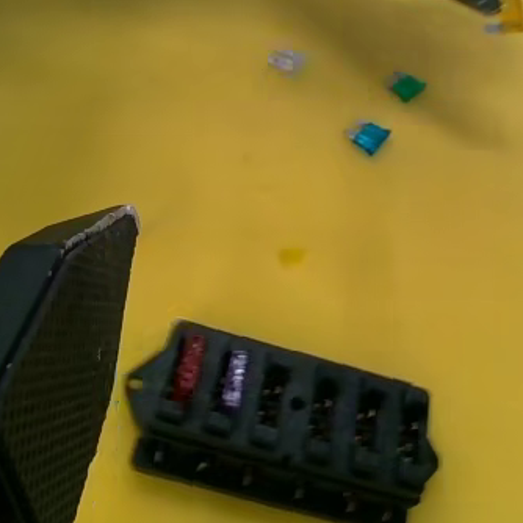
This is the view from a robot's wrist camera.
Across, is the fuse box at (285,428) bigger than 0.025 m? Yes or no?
Yes
